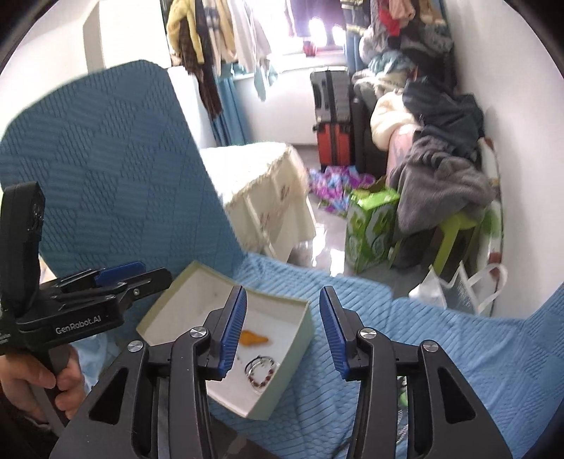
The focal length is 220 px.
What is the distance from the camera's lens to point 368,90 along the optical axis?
3.507 ft

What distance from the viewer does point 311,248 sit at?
1126 millimetres

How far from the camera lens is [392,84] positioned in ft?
2.943

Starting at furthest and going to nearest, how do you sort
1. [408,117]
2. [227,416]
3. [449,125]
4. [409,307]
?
[408,117]
[449,125]
[409,307]
[227,416]

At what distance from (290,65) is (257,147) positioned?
153.1 cm

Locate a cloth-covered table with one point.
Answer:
(264,191)

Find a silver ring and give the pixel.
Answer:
(262, 370)

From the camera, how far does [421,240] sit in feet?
2.447

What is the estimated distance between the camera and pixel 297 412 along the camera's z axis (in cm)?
24.7

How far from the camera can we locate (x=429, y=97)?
607 mm

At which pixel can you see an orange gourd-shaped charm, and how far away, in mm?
(255,338), 359 mm

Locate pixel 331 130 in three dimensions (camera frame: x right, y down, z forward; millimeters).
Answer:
(366, -755, 1402)

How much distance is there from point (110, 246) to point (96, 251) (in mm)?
27

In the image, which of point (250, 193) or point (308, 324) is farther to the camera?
point (250, 193)

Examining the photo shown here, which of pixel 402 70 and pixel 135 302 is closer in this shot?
pixel 135 302

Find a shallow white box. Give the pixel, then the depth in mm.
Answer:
[298, 339], 265 mm

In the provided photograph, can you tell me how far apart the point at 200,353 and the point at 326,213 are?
4.241 ft

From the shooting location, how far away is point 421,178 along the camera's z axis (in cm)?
56.0

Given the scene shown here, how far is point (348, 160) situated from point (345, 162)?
2.7 cm

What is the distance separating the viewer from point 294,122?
2.114 metres

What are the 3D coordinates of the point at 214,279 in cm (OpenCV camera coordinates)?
(-12.1, 8.1, 38.2)
